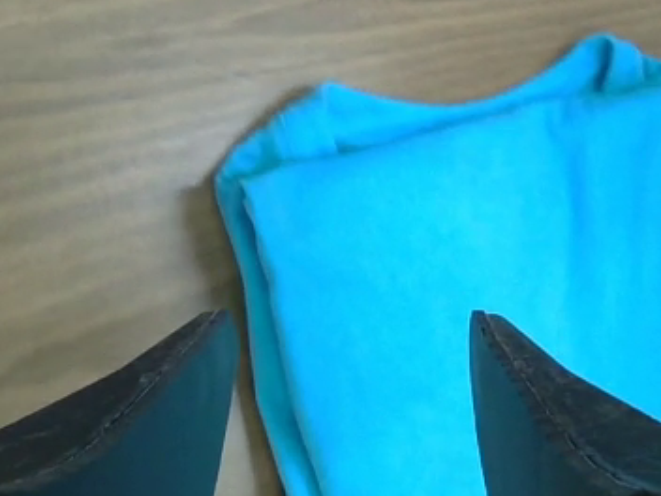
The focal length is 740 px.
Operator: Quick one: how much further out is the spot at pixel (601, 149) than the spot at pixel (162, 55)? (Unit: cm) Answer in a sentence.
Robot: With the spot at pixel (162, 55) set to zero depth, the spot at pixel (601, 149) sits at 8.6cm.
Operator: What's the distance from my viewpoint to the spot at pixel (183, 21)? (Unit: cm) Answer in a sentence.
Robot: Relative to the camera, the spot at pixel (183, 21) sits at a depth of 24.8cm.
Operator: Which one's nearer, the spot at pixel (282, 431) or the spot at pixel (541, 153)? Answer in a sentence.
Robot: Out of the spot at pixel (282, 431) and the spot at pixel (541, 153), closest to the camera is the spot at pixel (282, 431).
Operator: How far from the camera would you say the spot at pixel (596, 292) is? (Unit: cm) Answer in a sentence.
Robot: The camera is separated from the spot at pixel (596, 292) by 32.3cm.
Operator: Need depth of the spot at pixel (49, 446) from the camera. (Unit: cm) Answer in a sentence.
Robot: Measured from the camera, the spot at pixel (49, 446) is 8.4cm away.
